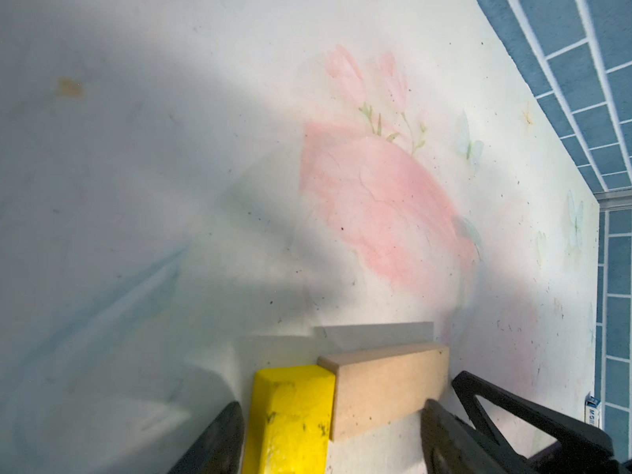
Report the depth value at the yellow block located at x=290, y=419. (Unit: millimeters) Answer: The distance from the camera to the yellow block located at x=290, y=419 is 94 millimeters.
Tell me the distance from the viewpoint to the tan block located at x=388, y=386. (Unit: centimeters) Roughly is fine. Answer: From the viewpoint of this photo, the tan block located at x=388, y=386 is 12 centimeters away.
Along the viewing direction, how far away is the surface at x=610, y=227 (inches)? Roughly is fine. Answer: Measured from the camera, the surface at x=610, y=227 is 21 inches away.
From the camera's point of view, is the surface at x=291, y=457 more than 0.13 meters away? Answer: no
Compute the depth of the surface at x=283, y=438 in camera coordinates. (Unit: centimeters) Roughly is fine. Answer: Along the camera's viewing axis, the surface at x=283, y=438 is 9 centimeters out.
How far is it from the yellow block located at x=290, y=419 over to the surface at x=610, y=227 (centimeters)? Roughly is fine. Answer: Measured point to point, the yellow block located at x=290, y=419 and the surface at x=610, y=227 are 80 centimeters apart.
